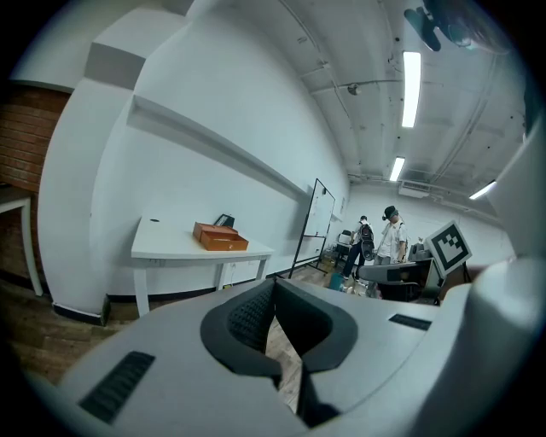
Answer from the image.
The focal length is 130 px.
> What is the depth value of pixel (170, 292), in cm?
Around 94.1 cm.
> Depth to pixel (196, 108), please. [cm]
Around 67.9 cm.
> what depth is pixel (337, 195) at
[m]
Around 3.616 m.
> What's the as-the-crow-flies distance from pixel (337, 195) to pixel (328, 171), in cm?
Around 116.2 cm.
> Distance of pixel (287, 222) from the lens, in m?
Around 2.126 m.
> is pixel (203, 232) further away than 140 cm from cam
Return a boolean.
False
